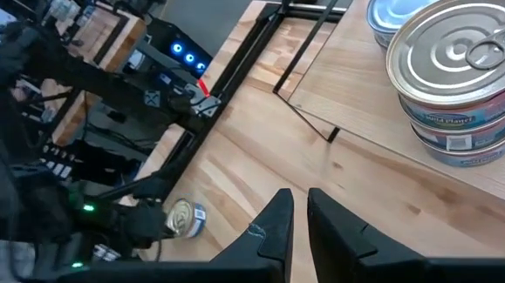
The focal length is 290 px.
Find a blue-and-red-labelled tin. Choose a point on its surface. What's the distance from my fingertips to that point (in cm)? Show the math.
Where the fingertips would meet: pixel (305, 204), depth ≈ 10.9 cm
Blue-and-red-labelled tin: pixel (187, 217), depth ≈ 62.2 cm
Forward = object depth - fingertip depth = 62.2 - 10.9 = 51.3 cm
Right of the fingertips ≈ -20.8 cm
Down from the fingertips ≈ 11.5 cm
Distance = sqrt(forward^2 + right^2 + down^2) = sqrt(51.3^2 + (-20.8)^2 + 11.5^2) = 56.5 cm
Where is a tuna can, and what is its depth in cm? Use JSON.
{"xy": [460, 61], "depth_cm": 17.9}
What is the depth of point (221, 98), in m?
0.75
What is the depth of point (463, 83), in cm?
17.2
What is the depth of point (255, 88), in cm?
71.4
